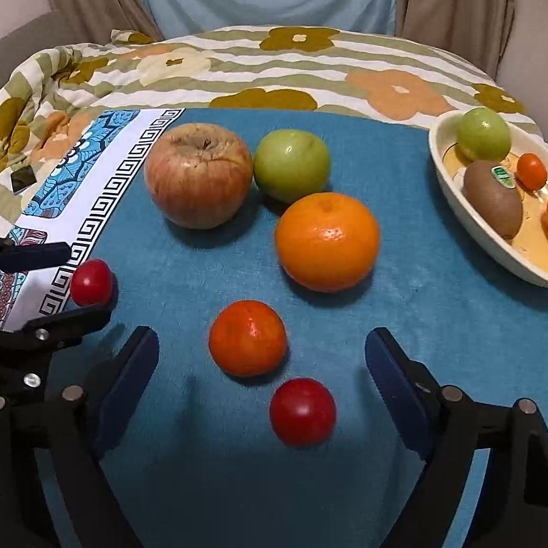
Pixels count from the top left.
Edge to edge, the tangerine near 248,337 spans 38 mm.
